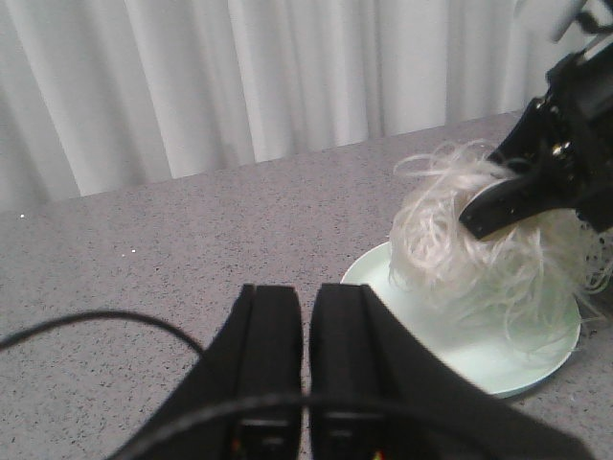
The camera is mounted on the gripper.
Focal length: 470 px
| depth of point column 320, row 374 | 3.4 inches |
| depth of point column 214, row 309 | 17.4 inches |
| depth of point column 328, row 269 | 18.4 inches |
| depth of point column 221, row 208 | 23.9 inches |
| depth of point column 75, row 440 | 13.4 inches |
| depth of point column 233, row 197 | 24.8 inches |
